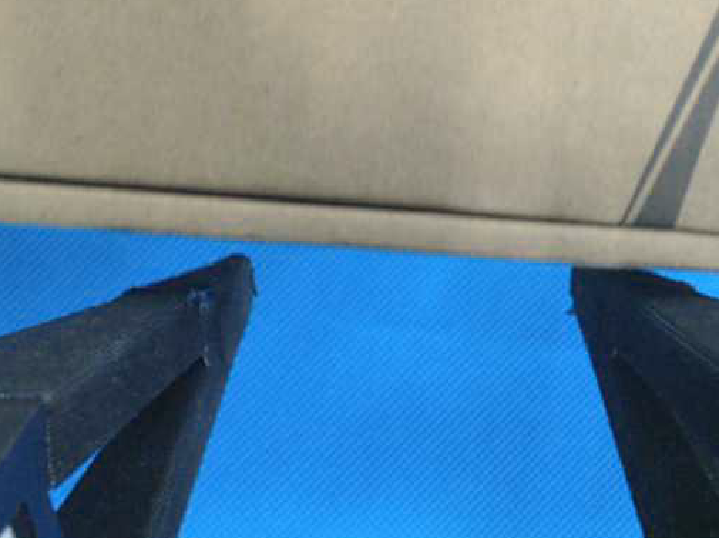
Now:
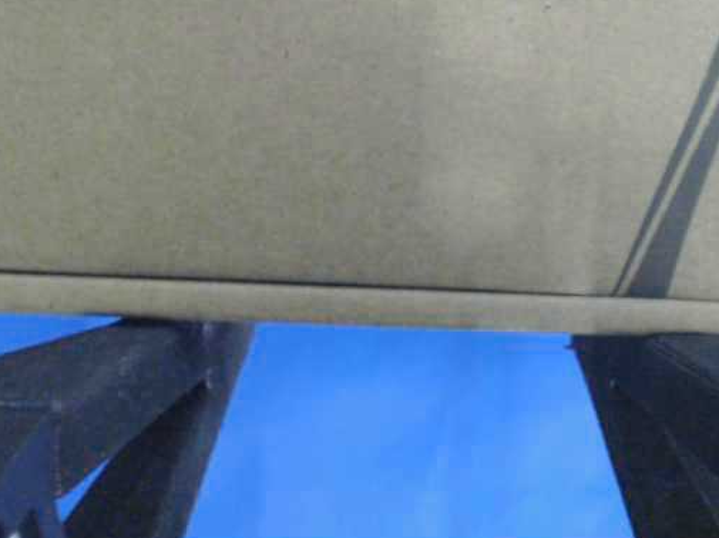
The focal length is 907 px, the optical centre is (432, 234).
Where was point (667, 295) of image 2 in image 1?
moved
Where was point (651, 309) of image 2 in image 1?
moved
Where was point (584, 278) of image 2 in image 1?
moved
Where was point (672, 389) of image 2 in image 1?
on the gripper
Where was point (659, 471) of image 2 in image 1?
on the gripper
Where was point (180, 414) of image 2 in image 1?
on the gripper
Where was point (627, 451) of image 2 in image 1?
on the gripper
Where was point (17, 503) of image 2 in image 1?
on the gripper
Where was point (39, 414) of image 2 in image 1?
on the gripper
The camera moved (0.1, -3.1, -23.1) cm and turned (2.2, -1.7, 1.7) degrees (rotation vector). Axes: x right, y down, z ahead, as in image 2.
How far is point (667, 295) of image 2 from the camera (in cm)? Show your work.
In image 1: it moved, so can't triangulate
Estimated depth ≈ 11.5 cm
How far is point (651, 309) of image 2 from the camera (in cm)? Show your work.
In image 1: it moved, so can't triangulate
Estimated depth ≈ 11.7 cm
